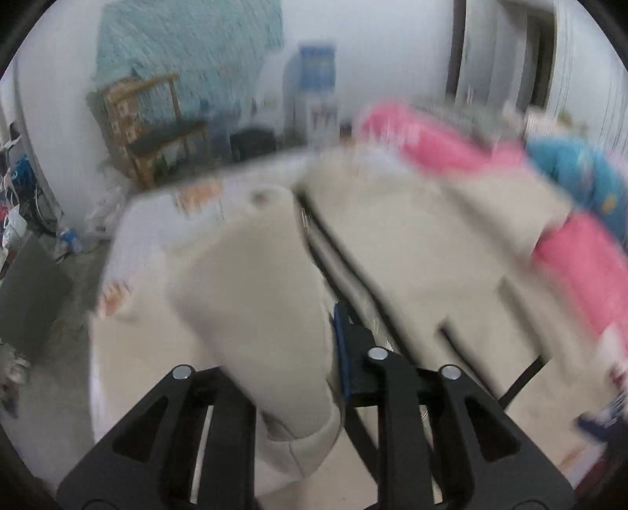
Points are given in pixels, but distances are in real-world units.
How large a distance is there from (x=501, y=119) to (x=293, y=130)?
151.3cm

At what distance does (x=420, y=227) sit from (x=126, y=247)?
17.02 inches

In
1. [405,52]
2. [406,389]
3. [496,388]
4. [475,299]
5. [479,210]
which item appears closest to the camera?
[406,389]

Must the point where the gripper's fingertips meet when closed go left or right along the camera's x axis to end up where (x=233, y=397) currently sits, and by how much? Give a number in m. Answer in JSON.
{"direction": "left", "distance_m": 0.025}

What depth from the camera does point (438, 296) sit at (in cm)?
20.6

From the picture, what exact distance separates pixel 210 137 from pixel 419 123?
148.6cm

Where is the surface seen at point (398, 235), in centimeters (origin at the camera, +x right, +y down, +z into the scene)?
(10.0, -1.8, 27.8)

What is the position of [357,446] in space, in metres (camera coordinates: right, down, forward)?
(0.030, 0.142, 0.130)

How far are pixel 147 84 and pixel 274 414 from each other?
1.545m

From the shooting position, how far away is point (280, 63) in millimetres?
1312

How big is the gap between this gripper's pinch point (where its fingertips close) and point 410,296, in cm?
12.0

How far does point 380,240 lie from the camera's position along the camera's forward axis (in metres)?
0.272

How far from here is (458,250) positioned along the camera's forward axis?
0.809ft

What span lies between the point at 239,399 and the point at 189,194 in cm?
40.6

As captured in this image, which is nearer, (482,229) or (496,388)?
(496,388)

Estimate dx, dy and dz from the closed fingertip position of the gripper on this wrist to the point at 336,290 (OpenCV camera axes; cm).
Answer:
(2.1, 0.4, 9.9)

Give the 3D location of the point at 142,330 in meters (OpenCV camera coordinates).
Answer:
(-0.178, 0.083, 0.192)

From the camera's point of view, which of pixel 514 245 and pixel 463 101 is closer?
pixel 514 245

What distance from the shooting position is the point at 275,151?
1.413m

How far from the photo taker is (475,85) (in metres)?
1.609

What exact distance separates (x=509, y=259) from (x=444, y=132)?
0.358 meters

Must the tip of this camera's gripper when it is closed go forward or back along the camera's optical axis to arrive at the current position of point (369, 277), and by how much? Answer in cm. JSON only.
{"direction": "forward", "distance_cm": 10.4}

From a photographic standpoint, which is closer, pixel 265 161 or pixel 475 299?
pixel 475 299

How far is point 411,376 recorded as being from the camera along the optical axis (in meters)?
0.066

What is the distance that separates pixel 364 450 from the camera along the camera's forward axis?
4.99 inches

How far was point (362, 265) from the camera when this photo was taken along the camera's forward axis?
9.70 inches

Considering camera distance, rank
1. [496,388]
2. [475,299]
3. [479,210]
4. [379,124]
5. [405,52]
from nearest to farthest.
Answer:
[496,388] → [475,299] → [479,210] → [379,124] → [405,52]
